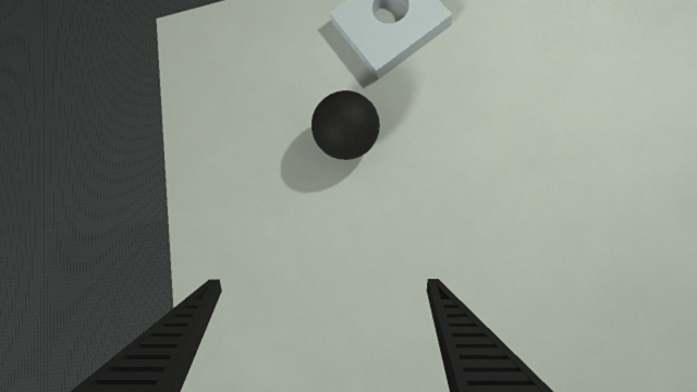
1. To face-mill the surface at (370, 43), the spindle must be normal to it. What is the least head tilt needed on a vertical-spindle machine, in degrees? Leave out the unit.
0
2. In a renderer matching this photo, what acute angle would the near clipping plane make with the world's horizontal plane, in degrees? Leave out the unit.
14
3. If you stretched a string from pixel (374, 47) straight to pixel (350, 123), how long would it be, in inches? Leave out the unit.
4
